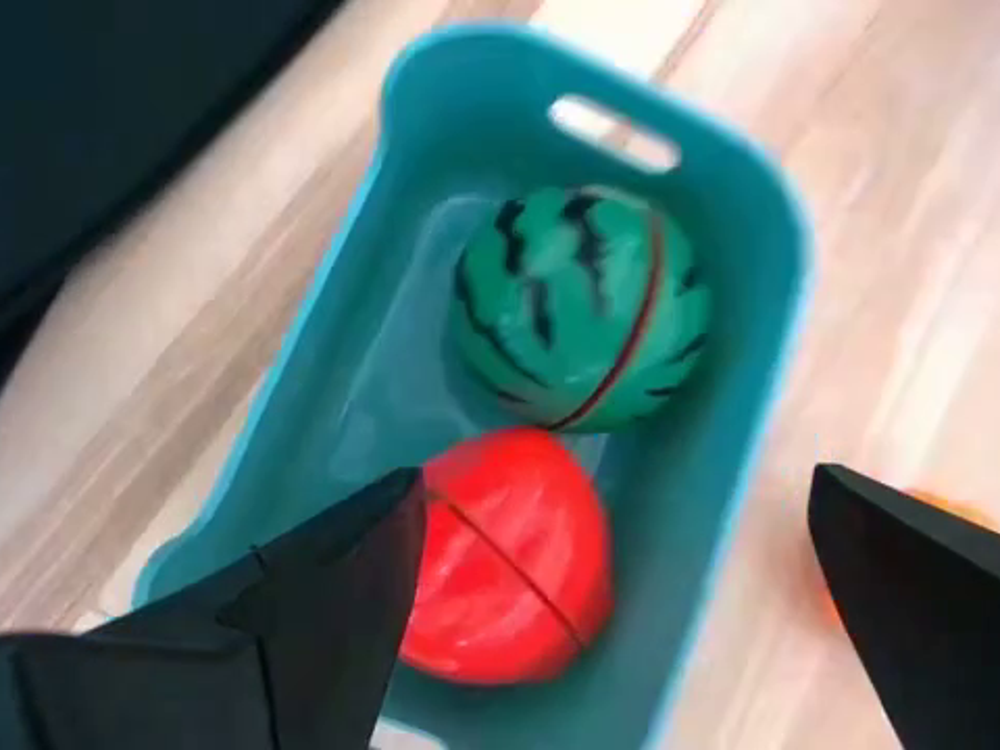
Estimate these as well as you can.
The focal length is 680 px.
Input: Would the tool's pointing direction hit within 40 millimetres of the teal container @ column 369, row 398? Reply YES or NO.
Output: NO.
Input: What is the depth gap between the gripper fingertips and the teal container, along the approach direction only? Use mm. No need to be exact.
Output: I'd say 72 millimetres.
